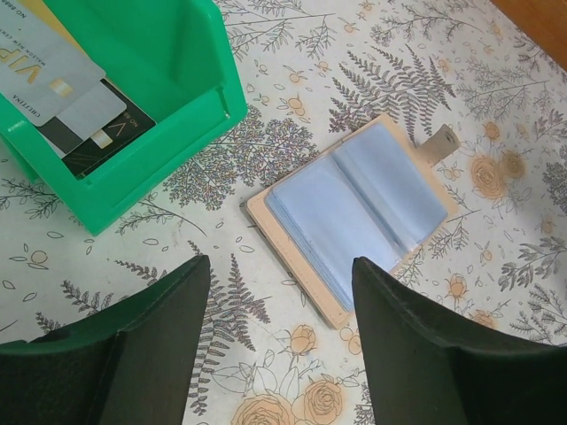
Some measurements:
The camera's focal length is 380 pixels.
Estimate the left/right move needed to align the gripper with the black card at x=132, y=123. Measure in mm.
95 mm to the left
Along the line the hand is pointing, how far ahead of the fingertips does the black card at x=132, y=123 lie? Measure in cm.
11.5 cm
